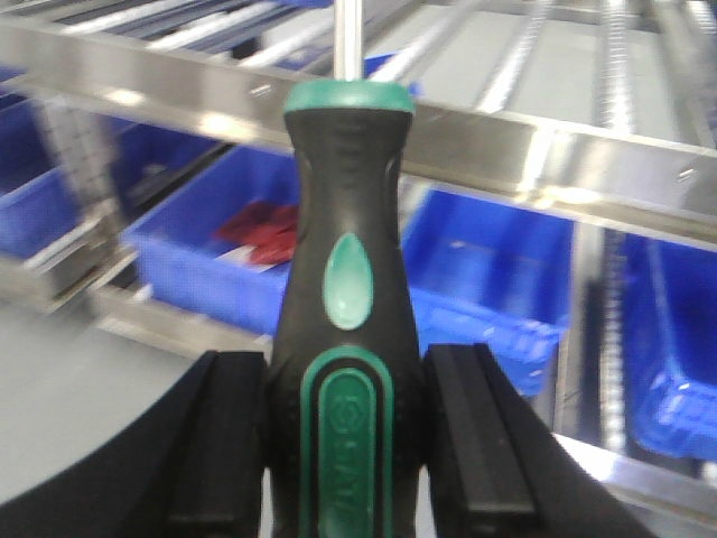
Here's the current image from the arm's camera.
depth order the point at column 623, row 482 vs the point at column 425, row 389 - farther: the point at column 623, row 482
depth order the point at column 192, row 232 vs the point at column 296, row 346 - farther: the point at column 192, row 232
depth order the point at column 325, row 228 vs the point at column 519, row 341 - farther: the point at column 519, row 341
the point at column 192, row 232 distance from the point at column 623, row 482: 952 millimeters
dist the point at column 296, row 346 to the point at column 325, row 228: 24 millimeters
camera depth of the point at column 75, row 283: 1260 millimeters
